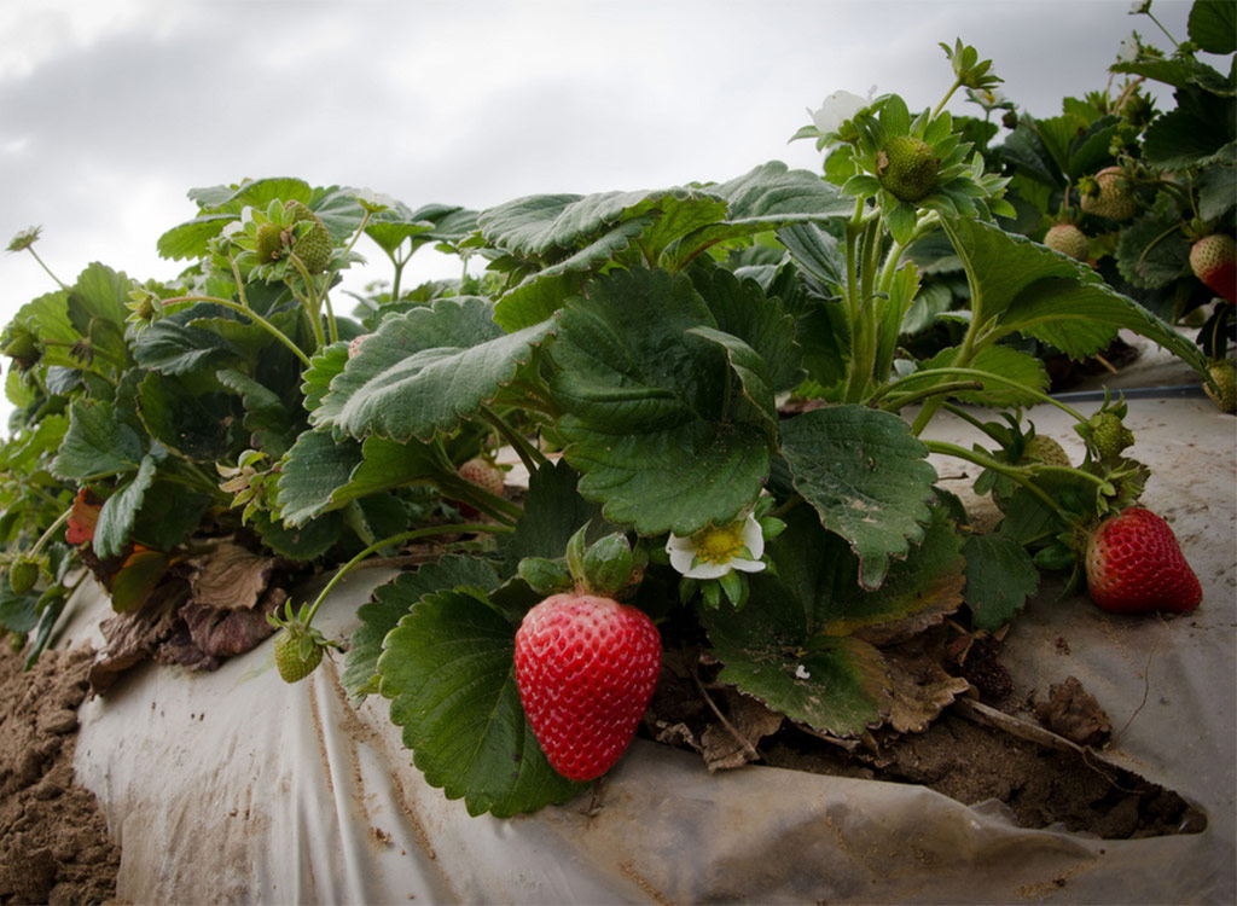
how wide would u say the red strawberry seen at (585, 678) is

approximately 3.5cm

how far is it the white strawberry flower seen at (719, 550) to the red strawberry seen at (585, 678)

approximately 4.9cm

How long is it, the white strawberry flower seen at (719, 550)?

approximately 2.5cm

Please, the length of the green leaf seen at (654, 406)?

approximately 7.3cm

